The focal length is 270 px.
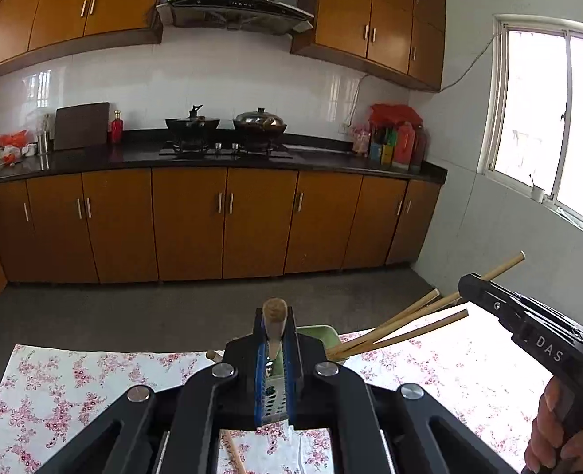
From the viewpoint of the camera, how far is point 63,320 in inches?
40.18

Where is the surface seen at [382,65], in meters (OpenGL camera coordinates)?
(0.613, 1.127, -1.469)

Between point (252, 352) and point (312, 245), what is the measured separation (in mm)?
1577

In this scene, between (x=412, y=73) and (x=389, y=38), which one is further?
(x=412, y=73)

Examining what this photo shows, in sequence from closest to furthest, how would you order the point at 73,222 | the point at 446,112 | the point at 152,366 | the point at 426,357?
1. the point at 152,366
2. the point at 426,357
3. the point at 73,222
4. the point at 446,112

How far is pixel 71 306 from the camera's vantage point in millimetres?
1118

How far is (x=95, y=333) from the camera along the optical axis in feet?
3.375

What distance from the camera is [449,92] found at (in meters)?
1.601

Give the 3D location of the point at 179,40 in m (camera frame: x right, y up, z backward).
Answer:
(-0.689, 1.273, -1.309)

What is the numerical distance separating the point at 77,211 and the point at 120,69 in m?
0.970

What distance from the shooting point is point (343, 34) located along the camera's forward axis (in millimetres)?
1302

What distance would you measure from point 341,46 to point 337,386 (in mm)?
1761

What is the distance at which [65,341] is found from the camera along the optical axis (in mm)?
916

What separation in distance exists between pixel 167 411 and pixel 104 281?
1.621 meters

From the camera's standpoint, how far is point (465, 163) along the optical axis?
159.0cm

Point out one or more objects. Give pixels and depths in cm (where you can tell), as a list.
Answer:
- floral tablecloth (54, 394)
- green perforated utensil holder (322, 333)
- wooden chopstick (275, 314): 11.0 cm

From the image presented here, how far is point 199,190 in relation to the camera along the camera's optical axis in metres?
1.274

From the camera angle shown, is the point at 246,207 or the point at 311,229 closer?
the point at 246,207
